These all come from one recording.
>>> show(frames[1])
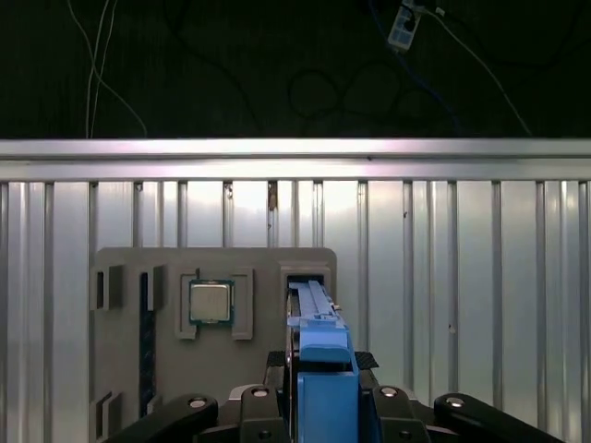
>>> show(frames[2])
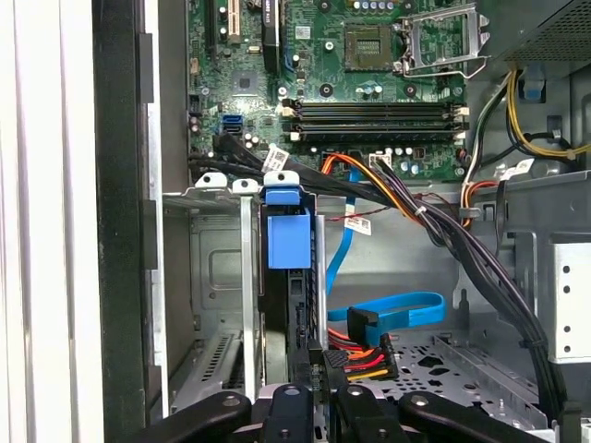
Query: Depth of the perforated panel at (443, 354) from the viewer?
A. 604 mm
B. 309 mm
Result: B
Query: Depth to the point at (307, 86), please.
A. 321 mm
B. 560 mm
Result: A
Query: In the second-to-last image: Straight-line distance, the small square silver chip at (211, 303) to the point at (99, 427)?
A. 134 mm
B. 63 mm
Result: A
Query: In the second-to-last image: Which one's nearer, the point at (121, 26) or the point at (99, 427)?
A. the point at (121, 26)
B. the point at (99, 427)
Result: B
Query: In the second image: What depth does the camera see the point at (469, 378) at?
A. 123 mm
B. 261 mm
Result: B
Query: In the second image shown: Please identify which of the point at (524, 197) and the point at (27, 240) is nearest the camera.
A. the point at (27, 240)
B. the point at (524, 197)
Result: A
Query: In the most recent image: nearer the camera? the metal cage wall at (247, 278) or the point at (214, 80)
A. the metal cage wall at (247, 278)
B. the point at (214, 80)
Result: A
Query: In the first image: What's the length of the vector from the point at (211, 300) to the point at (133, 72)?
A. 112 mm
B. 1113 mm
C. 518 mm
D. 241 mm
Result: B
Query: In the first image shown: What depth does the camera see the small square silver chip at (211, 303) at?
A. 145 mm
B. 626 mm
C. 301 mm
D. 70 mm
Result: C
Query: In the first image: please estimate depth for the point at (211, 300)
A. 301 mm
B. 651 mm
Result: A
